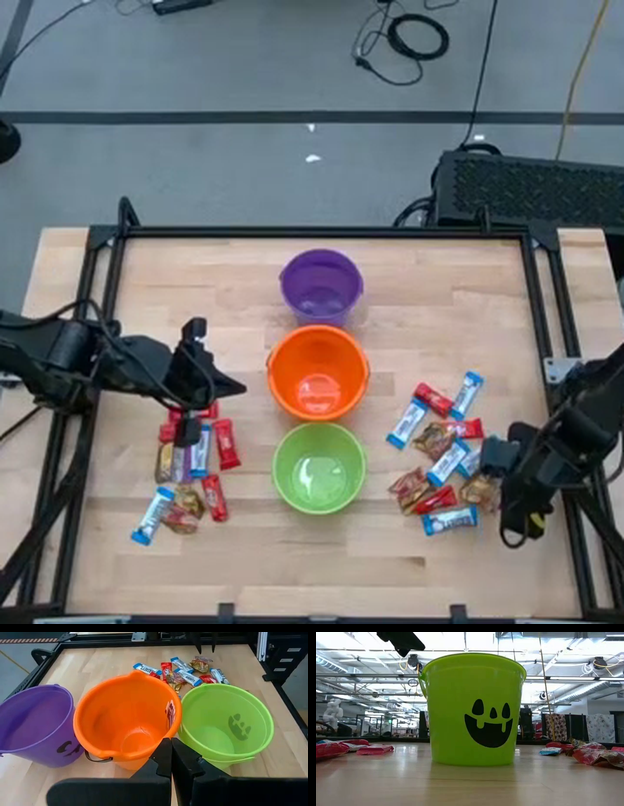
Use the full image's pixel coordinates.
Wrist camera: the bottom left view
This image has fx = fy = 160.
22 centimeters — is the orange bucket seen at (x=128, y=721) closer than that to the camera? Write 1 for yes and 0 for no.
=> 0
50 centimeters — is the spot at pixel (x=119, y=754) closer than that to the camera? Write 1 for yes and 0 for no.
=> 1
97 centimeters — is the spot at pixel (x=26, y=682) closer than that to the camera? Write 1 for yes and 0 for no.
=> 1
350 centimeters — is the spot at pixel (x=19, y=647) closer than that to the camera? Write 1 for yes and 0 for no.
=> 1
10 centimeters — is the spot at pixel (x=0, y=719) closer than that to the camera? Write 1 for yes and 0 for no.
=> 0
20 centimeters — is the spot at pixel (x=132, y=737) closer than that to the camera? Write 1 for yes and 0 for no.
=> 0
